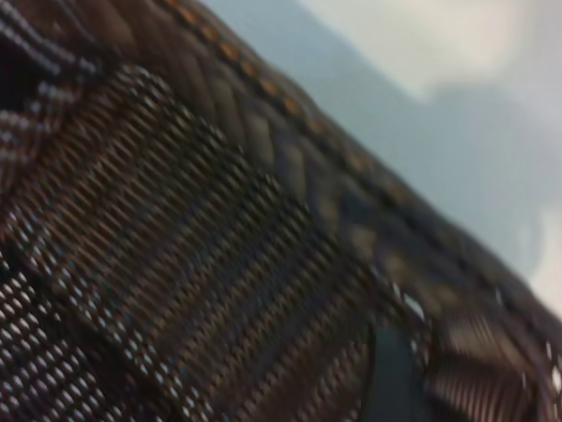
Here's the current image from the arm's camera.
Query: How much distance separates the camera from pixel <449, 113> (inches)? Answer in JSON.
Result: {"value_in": 12.9}
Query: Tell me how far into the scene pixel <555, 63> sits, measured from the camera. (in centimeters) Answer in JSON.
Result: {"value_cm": 33.1}
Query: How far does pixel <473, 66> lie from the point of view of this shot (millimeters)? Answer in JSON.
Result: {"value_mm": 333}
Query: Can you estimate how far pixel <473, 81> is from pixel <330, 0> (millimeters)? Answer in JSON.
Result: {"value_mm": 115}
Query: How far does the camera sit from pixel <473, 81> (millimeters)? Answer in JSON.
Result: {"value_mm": 331}
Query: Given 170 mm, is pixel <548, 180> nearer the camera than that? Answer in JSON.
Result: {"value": false}
